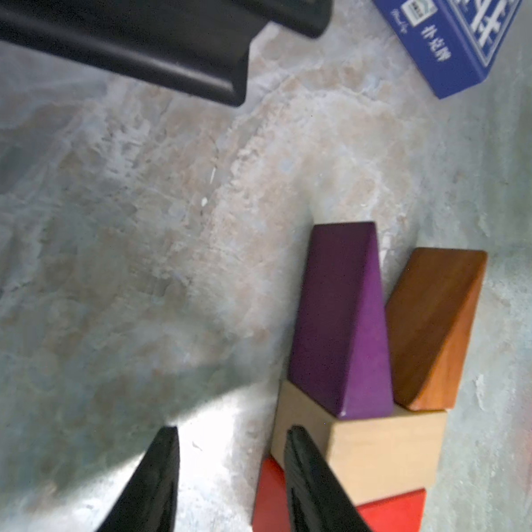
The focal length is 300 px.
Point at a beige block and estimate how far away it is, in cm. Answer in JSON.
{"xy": [386, 451], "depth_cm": 10.2}
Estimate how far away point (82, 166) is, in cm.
8.2
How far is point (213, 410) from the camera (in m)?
0.107
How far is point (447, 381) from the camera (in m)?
0.111
